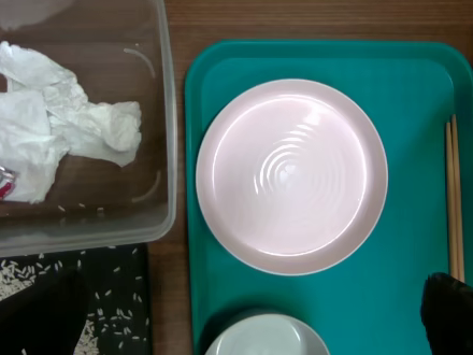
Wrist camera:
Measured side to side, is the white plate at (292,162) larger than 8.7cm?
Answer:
Yep.
